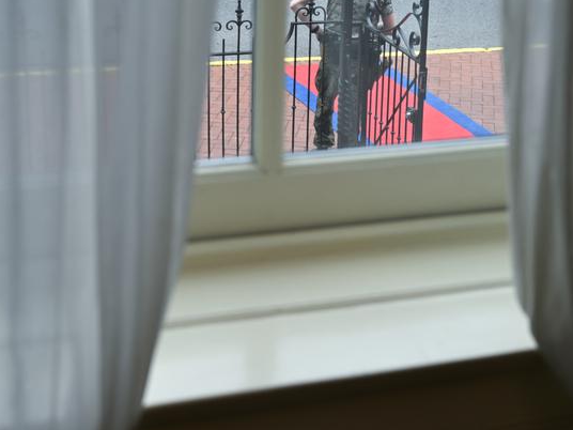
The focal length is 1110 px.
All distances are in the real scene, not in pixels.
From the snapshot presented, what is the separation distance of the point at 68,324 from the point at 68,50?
0.91 feet

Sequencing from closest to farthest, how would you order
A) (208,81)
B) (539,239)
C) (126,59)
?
(126,59)
(539,239)
(208,81)

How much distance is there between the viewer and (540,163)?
125cm

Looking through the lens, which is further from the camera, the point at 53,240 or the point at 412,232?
the point at 412,232

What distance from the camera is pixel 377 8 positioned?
155 cm

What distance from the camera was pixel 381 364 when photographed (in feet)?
4.54

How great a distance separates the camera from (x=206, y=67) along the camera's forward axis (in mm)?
1134

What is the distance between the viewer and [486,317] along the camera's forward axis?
150 cm

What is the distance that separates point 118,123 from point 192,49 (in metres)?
0.10

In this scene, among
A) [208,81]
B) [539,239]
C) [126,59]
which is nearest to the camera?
[126,59]

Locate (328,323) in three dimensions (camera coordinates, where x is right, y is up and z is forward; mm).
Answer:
(56, -143, 1466)

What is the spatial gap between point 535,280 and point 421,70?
429mm

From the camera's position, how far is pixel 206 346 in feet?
4.61

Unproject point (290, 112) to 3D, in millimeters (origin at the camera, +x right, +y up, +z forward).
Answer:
(5, 145, 1581)

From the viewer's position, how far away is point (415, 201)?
1661mm

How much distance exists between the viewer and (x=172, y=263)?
1177 millimetres

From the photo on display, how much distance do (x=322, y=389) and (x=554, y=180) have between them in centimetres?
38

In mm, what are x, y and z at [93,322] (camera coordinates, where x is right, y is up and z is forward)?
(-197, -110, 1150)

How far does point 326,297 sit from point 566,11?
53 cm

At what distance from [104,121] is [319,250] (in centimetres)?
59

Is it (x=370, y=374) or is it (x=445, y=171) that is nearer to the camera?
(x=370, y=374)

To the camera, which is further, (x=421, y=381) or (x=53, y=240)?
(x=421, y=381)

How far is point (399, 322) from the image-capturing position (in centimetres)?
148
